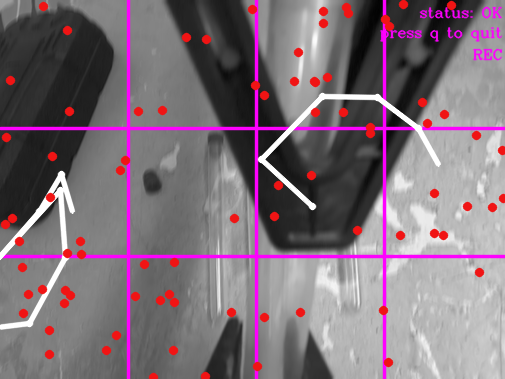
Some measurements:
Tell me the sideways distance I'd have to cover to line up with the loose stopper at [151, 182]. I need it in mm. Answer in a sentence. Taken left-right from the claw, the loose stopper at [151, 182] is located 112 millimeters left.
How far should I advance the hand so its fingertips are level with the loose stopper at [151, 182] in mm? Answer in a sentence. Along where the gripper points, the separation between its tips and the loose stopper at [151, 182] is 188 millimeters.
